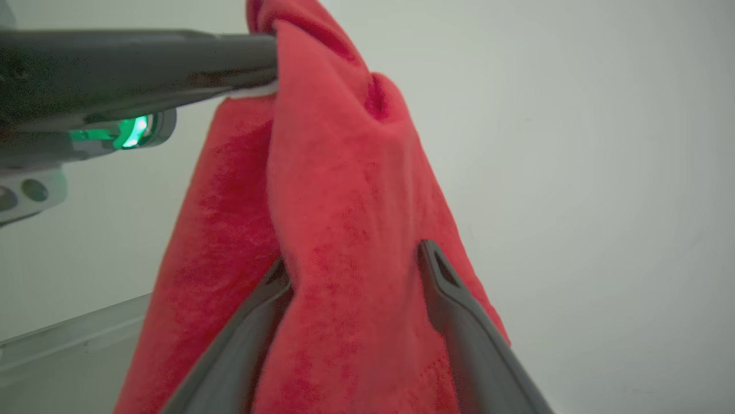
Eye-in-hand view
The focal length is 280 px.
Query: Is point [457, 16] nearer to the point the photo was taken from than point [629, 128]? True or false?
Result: false
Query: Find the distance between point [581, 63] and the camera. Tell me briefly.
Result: Roughly 410 mm.
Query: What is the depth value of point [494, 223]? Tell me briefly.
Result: Point [494, 223] sits about 563 mm away.
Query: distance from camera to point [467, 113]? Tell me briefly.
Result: Point [467, 113] sits about 554 mm away.
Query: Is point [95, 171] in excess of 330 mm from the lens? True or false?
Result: true
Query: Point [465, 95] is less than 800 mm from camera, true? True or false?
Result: true
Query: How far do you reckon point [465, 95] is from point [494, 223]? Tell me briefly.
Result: About 263 mm apart.
